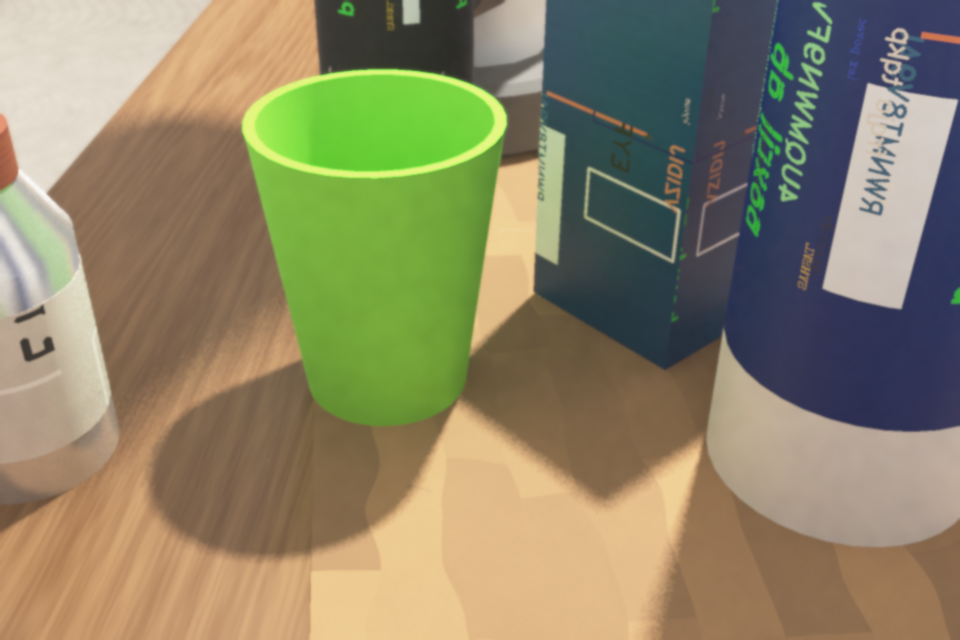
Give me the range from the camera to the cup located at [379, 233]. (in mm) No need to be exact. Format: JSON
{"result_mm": 283}
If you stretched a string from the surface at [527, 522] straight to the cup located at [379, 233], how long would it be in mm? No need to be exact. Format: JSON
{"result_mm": 88}
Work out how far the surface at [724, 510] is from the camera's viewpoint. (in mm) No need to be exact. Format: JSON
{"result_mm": 302}
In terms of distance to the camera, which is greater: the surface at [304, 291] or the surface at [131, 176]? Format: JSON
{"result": "surface at [131, 176]"}
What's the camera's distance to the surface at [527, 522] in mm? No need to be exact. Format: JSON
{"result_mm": 297}
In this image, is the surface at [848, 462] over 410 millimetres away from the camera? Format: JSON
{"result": false}
